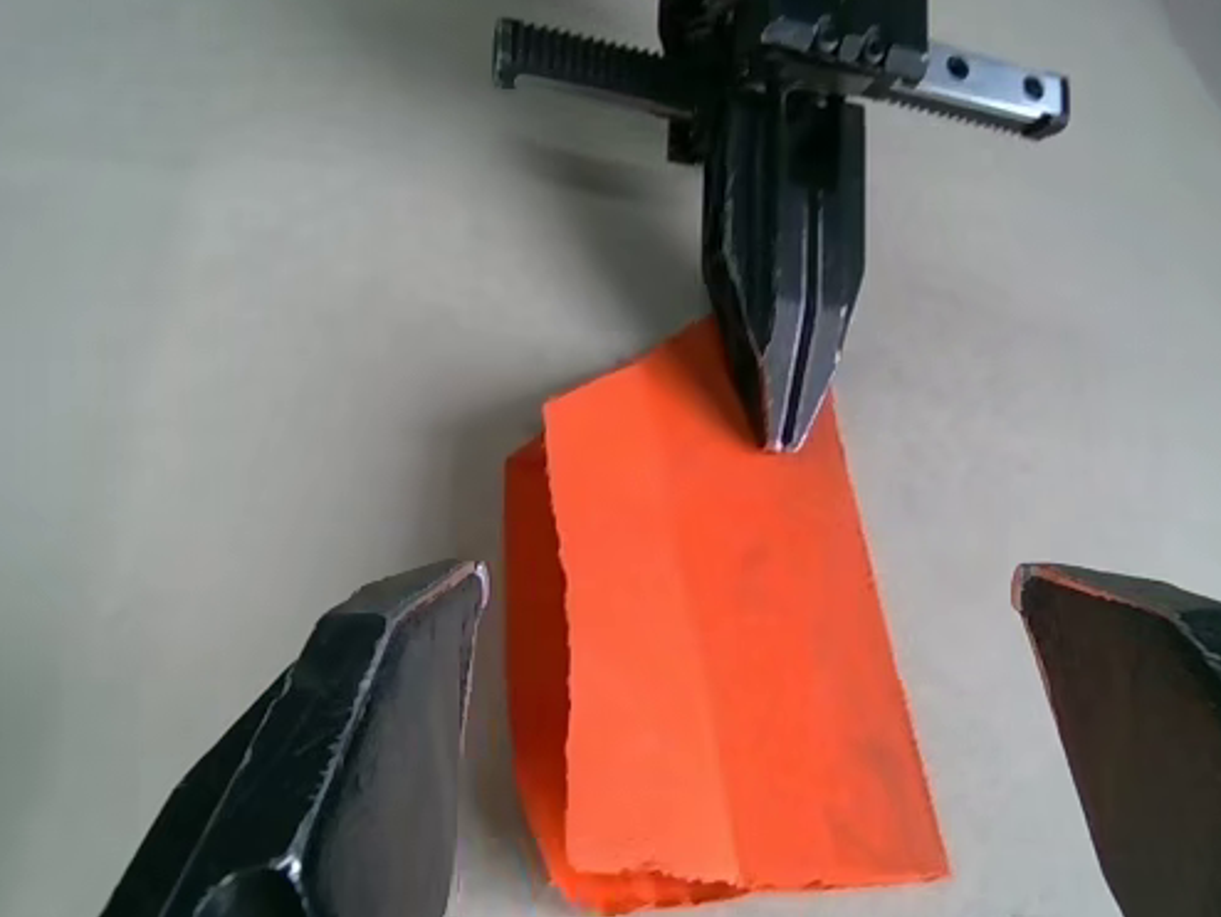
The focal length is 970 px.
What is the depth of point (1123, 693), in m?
0.083
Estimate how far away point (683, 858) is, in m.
0.140
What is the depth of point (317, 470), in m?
0.156
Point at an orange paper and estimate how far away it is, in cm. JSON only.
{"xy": [713, 740], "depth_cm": 15.5}
